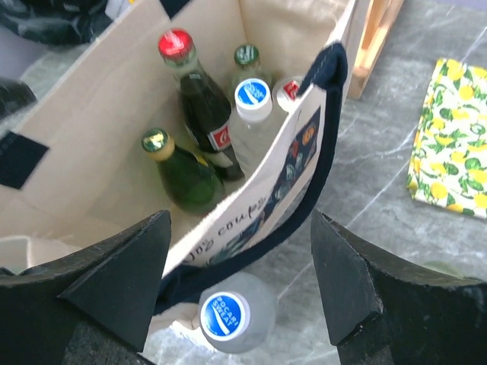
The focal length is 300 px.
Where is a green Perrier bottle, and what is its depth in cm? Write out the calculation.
Position in the image: (192, 184)
Opposite edges: (163, 187), (195, 155)
Apparent span = sqrt((195 - 163)^2 + (187 - 155)^2) = 45 px
Physical span ≈ 5.1 cm
Depth = focal length * physical span / apparent span = 300 * 5.1 / 45 = 34.0 cm
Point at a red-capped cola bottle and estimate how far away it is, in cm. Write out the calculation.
Position in the image: (205, 104)
Opposite edges: (183, 111), (226, 96)
Apparent span = sqrt((226 - 183)^2 + (111 - 96)^2) = 46 px
Physical span ≈ 4.5 cm
Depth = focal length * physical span / apparent span = 300 * 4.5 / 46 = 29.3 cm
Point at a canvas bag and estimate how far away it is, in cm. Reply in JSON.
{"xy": [93, 185], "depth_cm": 29.4}
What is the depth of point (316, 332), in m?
0.364
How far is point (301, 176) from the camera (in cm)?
38.7
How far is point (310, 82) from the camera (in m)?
0.195
